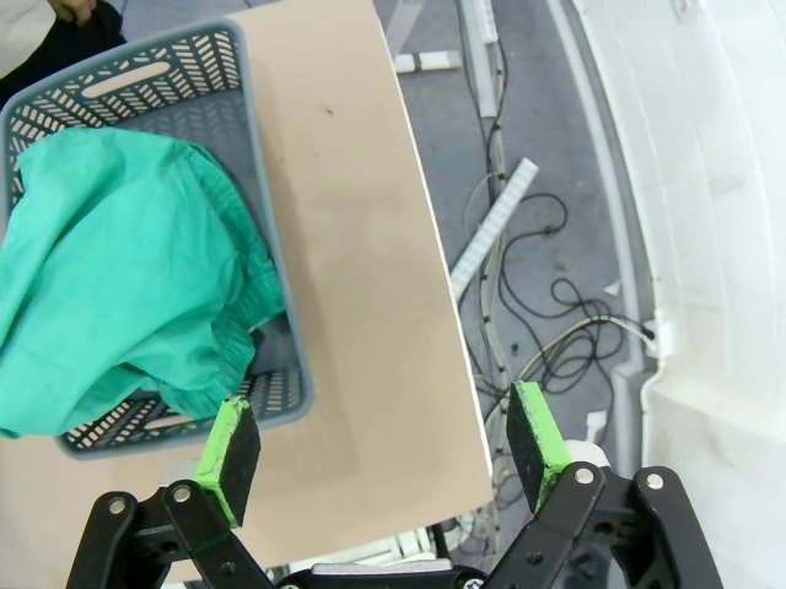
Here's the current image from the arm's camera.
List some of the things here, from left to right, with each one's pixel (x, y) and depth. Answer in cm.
green cloth: [130, 261], 25.6 cm
gray plastic basket: [193, 84], 34.9 cm
white power strip: [493, 225], 138.3 cm
black cable: [502, 68], 135.0 cm
black cable: [558, 371], 147.4 cm

